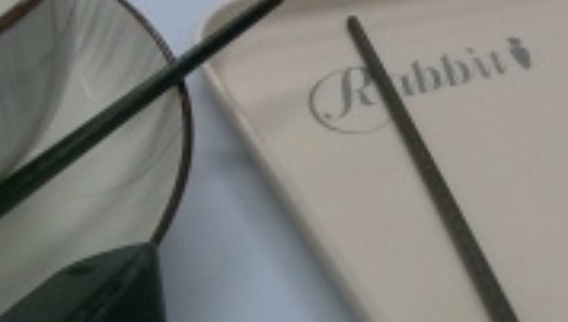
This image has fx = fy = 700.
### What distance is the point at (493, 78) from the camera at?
Estimated at 25.6 cm.

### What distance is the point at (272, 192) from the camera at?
Estimated at 20.7 cm.

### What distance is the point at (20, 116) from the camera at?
Estimated at 14.6 cm.

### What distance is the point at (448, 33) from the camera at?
Estimated at 27.3 cm.

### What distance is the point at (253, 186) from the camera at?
Estimated at 20.8 cm.

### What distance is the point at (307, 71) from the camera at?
Estimated at 24.7 cm.

